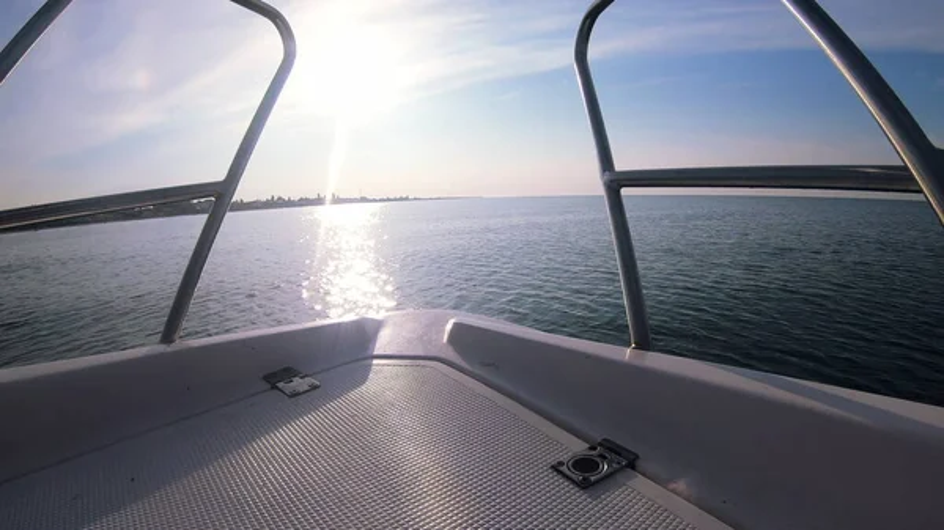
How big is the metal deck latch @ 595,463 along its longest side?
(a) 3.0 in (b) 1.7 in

(a)

